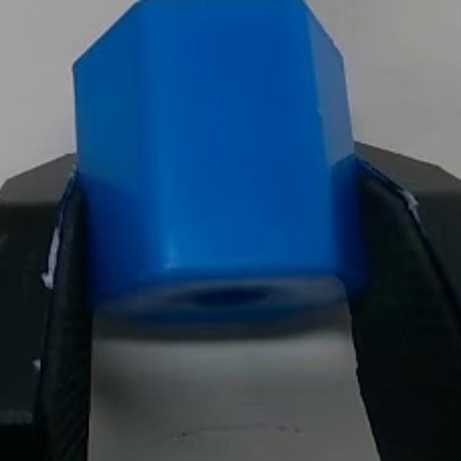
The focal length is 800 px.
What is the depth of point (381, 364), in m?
0.078
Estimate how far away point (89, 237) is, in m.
0.085
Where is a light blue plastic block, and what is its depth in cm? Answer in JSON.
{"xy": [211, 102], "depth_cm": 7.9}
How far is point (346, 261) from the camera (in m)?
0.076
